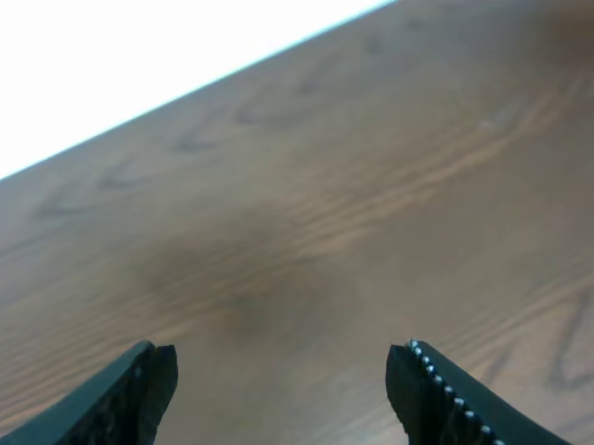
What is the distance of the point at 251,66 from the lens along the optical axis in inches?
25.18

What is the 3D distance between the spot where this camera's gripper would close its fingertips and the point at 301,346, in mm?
322

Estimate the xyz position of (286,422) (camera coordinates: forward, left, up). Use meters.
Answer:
(0.369, 0.010, -0.184)

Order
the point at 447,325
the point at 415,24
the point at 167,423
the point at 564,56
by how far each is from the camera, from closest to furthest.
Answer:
the point at 167,423
the point at 447,325
the point at 564,56
the point at 415,24

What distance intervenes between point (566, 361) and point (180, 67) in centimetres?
58.7

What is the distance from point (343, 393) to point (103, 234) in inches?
13.31

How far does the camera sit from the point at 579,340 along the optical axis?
392 millimetres

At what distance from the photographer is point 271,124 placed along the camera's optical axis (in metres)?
0.569

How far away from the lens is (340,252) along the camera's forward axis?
45.7 centimetres

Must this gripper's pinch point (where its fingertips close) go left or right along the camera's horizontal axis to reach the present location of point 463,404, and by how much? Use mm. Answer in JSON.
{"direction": "right", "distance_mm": 33}

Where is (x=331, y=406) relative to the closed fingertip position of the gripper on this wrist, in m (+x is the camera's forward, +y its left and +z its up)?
(0.279, -0.036, -0.137)

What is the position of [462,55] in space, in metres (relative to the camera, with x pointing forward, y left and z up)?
(0.621, -0.252, 0.256)

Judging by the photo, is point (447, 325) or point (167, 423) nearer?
point (167, 423)

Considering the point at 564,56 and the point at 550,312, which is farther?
the point at 564,56

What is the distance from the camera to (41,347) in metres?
0.417

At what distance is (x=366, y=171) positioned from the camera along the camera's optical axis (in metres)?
0.516

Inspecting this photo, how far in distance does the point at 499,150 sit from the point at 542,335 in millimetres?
239

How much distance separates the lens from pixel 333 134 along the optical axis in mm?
552

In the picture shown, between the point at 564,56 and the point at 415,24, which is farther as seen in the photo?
the point at 415,24

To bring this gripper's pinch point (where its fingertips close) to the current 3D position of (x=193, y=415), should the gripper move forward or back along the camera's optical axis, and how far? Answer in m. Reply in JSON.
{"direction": "forward", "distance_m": 0.280}

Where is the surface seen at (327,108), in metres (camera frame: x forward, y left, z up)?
(0.580, -0.043, 0.164)

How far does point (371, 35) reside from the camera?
26.04 inches

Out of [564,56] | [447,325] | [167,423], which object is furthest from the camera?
[564,56]

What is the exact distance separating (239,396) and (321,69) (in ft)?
1.570

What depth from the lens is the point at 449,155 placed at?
0.521 meters

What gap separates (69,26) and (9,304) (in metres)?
0.334

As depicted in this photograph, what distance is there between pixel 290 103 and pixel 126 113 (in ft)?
0.792
